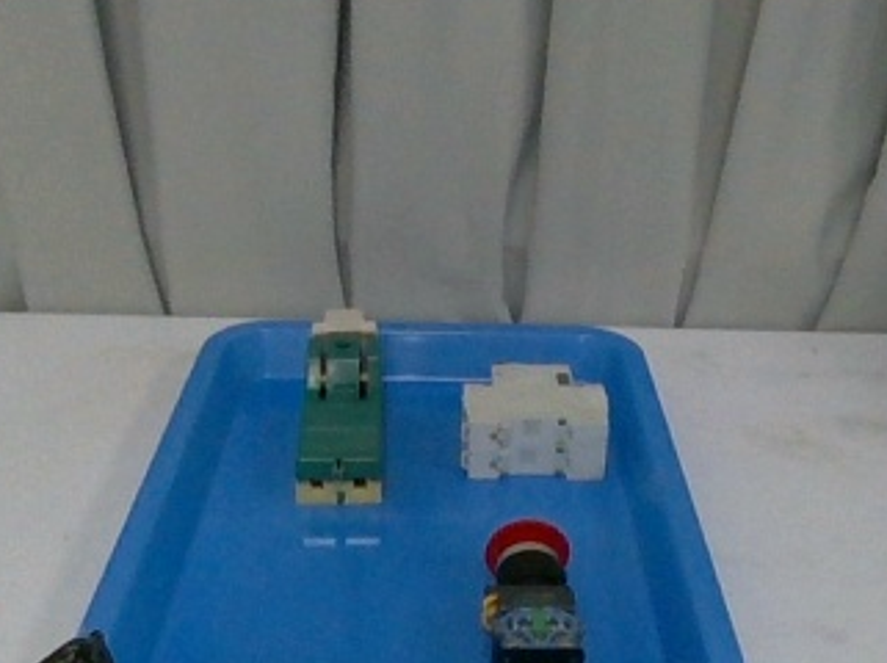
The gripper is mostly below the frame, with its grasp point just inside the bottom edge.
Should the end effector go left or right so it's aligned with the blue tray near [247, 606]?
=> left
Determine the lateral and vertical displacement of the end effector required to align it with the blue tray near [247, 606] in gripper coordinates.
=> 10 cm to the left, then 25 cm down
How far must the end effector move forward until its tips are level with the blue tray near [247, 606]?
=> 31 cm
